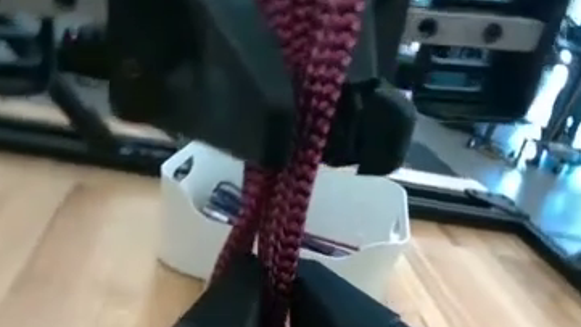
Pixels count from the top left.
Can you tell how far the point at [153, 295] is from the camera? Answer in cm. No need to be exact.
38
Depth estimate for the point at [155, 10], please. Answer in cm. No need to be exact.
11
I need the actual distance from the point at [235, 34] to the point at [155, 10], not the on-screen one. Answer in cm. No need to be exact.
3
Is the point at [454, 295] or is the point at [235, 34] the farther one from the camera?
point at [454, 295]
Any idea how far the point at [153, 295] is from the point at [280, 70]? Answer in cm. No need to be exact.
33
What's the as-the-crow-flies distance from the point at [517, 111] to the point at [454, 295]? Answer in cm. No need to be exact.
36
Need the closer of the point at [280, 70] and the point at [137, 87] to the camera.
point at [280, 70]
